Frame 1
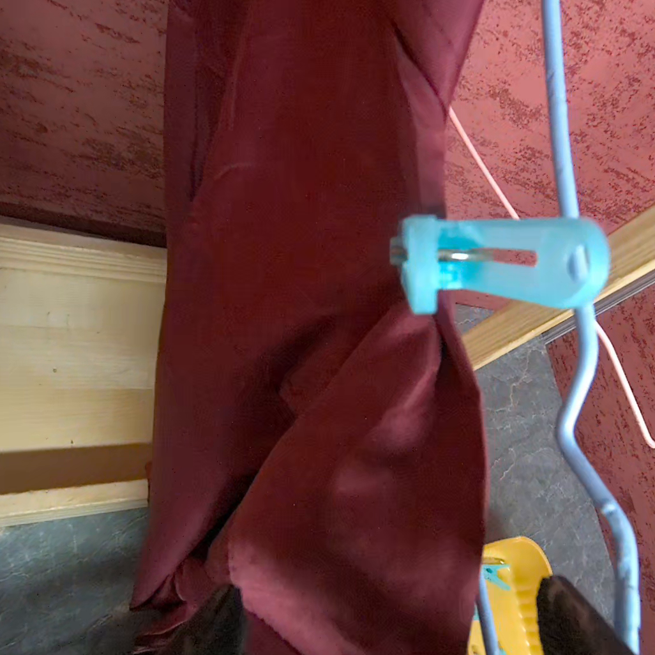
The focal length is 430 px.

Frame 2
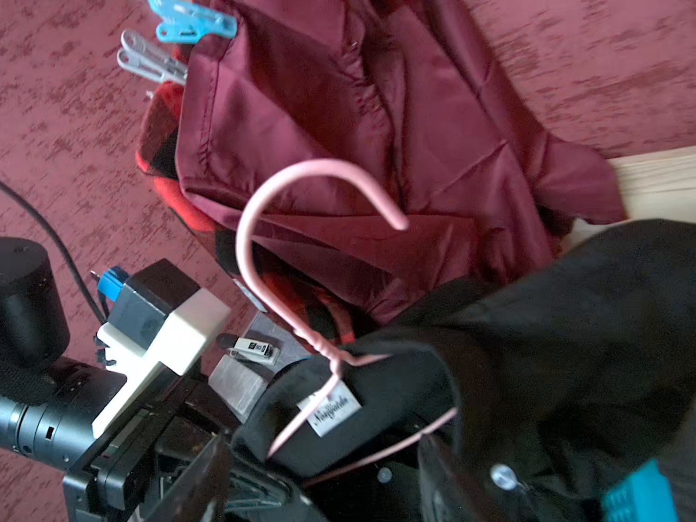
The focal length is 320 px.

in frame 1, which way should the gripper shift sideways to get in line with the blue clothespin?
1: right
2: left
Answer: 1
